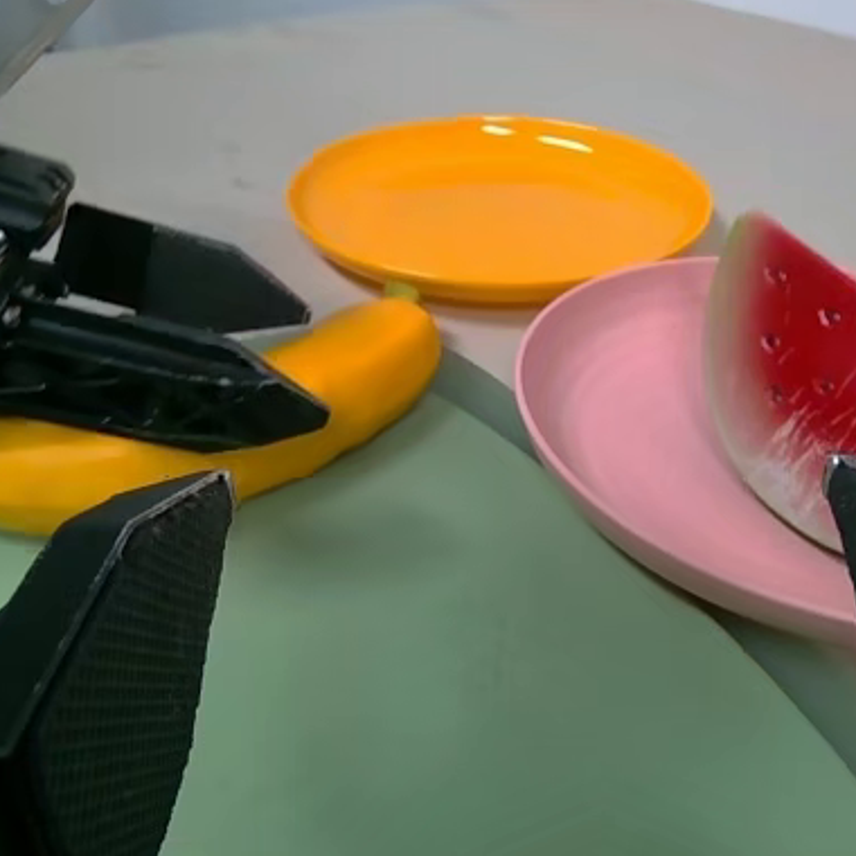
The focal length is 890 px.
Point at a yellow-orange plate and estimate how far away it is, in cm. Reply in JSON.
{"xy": [429, 183], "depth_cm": 45.7}
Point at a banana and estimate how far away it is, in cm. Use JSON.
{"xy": [19, 476], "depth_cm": 22.3}
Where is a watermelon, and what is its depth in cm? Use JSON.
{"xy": [821, 372], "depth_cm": 23.9}
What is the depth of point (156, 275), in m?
0.262
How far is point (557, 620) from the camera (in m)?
0.227
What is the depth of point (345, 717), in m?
0.204
